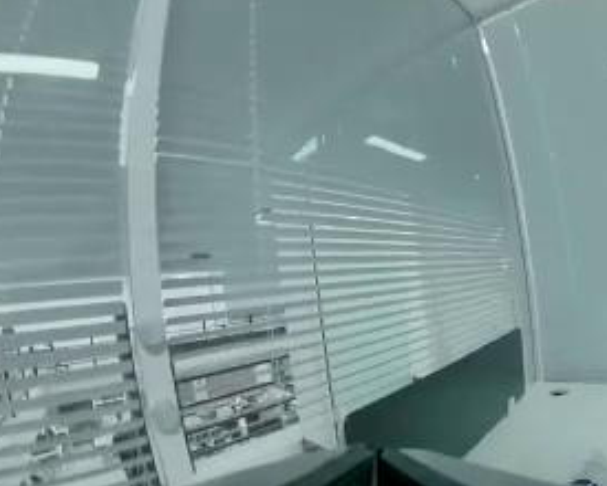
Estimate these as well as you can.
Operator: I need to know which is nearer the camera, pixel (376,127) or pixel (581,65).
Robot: pixel (376,127)
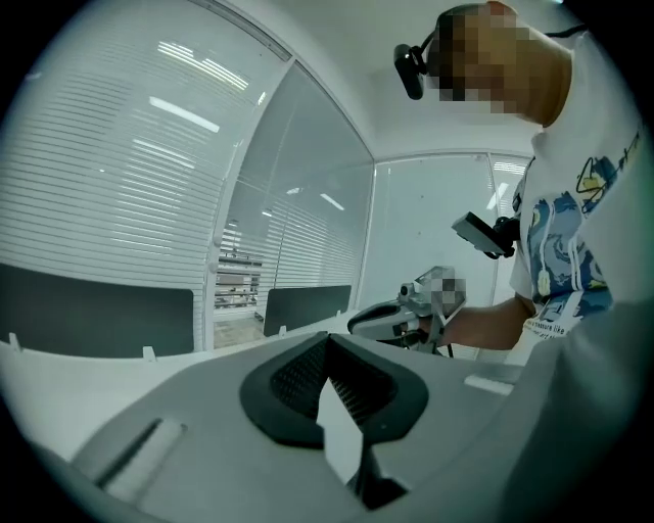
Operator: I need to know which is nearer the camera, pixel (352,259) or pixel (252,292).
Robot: pixel (252,292)
